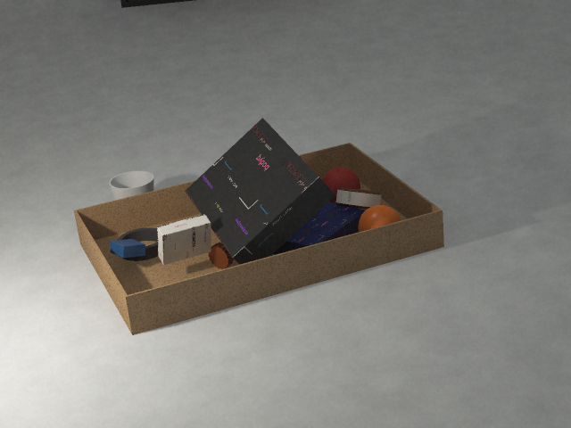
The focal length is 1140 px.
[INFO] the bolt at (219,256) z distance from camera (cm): 210
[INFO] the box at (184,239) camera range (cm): 206
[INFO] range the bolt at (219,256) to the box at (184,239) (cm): 8
